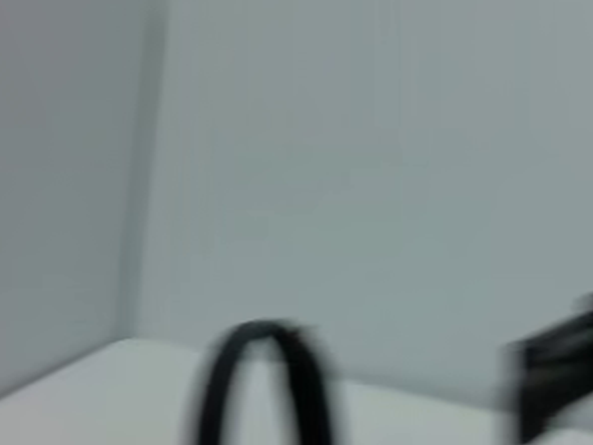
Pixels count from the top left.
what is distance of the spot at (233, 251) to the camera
Approx. 35 inches.
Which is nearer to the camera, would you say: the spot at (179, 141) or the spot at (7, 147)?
The spot at (7, 147).
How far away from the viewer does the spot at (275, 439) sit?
Approx. 29 inches.
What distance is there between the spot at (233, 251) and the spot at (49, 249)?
Approx. 6 inches.
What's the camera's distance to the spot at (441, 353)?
Approx. 33 inches.
